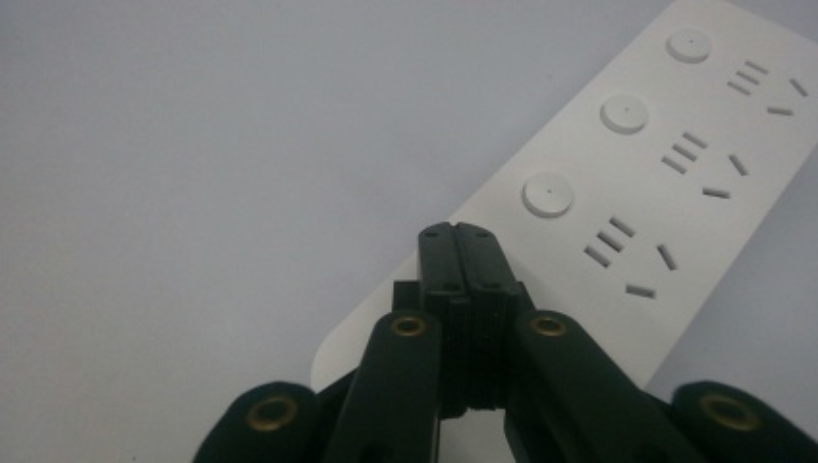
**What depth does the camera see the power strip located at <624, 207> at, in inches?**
approx. 4.8 in

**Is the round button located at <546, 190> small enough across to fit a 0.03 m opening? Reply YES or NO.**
YES

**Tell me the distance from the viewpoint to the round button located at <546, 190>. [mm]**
approx. 125 mm

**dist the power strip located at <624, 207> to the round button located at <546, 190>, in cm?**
approx. 2.3 cm

